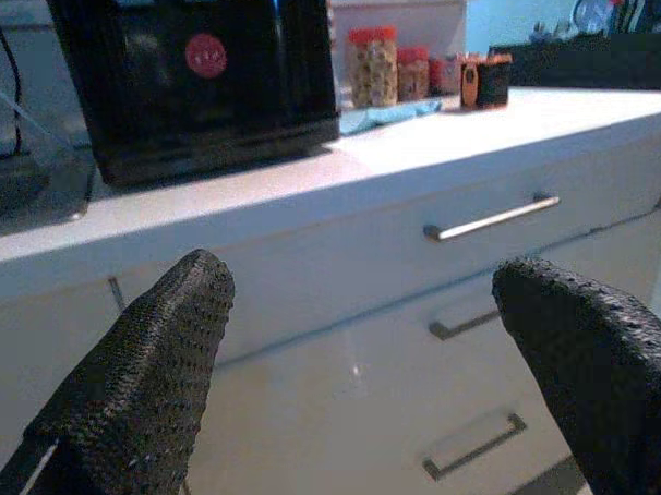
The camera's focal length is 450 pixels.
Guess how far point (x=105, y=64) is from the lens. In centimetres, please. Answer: Depth: 44.9 centimetres.
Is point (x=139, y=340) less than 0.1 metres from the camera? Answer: Yep
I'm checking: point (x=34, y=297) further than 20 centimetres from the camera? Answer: Yep
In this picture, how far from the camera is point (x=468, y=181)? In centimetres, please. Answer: That's 48.8 centimetres.
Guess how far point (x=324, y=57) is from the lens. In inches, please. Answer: It's about 20.7 inches away.
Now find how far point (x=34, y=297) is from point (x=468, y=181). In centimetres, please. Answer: Close to 42.6 centimetres.
